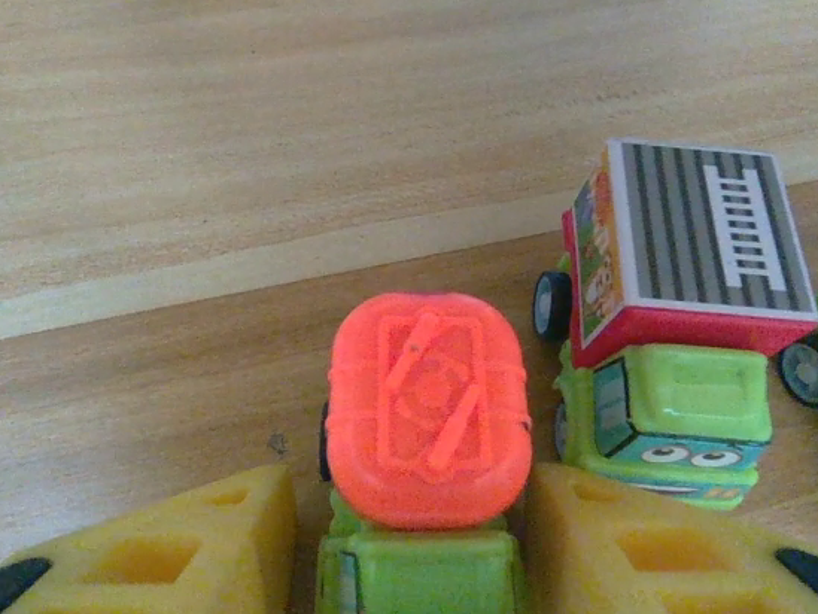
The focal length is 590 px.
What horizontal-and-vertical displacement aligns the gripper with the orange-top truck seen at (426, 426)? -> Right 0.2 cm, up 2.7 cm.
